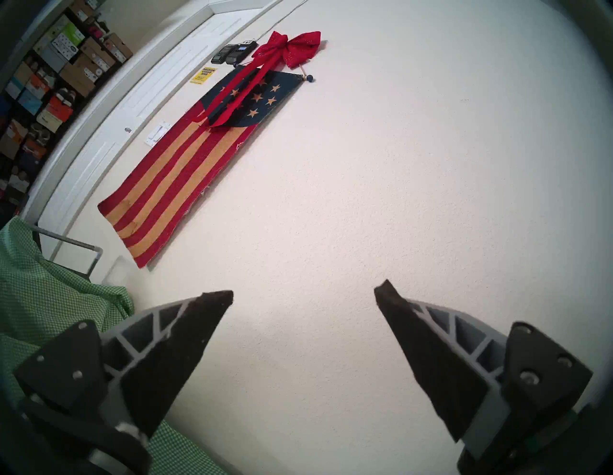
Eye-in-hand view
From the viewpoint, the surface at (x=259, y=3) is farther than the surface at (x=438, y=99) by approximately 682 mm.
The distance separating the surface at (x=259, y=3) and the surface at (x=195, y=94) is roughly 974 mm.
A straight line from the surface at (x=160, y=48) to the surface at (x=283, y=388) would be 2045 mm long.
A string stretched from the surface at (x=272, y=213) to the surface at (x=347, y=53) would measure 581 mm.
For the surface at (x=283, y=388) versus the surface at (x=272, y=213), closer to the camera is the surface at (x=283, y=388).
Between the surface at (x=347, y=53) and the surface at (x=160, y=48), the lens is nearest to the surface at (x=347, y=53).
